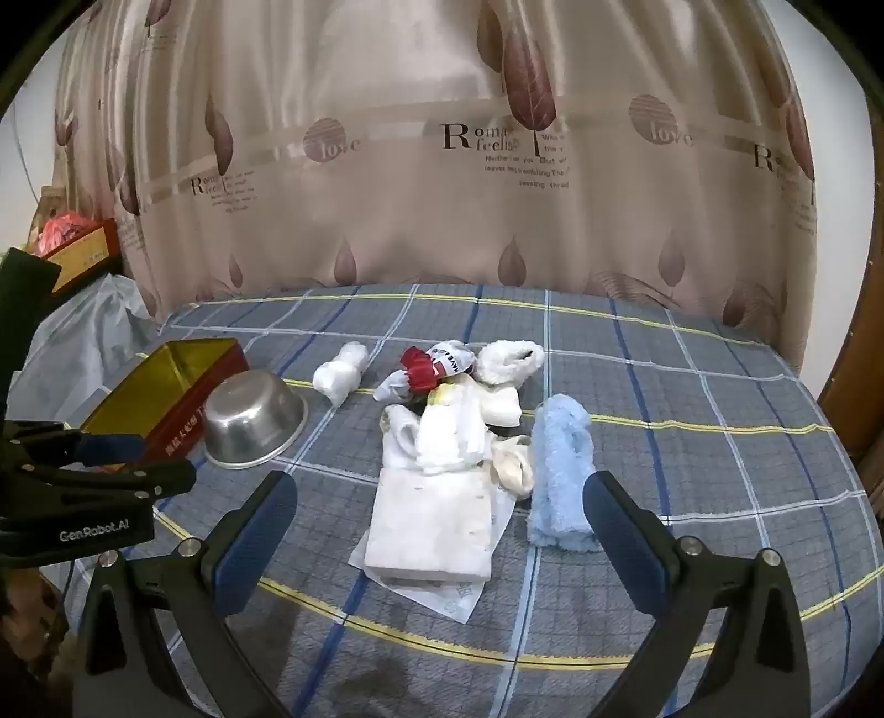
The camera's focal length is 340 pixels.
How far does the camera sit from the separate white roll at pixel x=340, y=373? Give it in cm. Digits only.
33.2
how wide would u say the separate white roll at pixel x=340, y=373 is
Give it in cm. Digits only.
4.0
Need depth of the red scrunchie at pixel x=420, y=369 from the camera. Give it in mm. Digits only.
253
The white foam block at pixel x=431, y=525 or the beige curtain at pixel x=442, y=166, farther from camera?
beige curtain
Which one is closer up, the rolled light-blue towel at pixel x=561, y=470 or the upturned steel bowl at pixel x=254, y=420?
rolled light-blue towel
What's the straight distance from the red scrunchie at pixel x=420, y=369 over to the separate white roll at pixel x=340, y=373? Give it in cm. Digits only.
11.6
